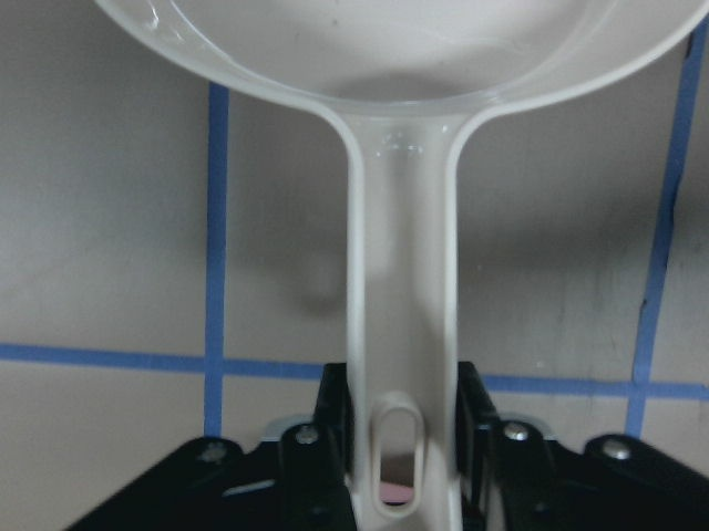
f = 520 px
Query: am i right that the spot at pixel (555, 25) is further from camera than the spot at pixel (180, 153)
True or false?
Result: false
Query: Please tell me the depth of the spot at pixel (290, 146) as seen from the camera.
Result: about 10.4 inches
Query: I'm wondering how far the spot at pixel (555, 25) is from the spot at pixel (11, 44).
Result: about 10.0 inches
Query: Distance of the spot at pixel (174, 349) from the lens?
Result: about 11.1 inches
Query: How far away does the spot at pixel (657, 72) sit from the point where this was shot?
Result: about 10.3 inches
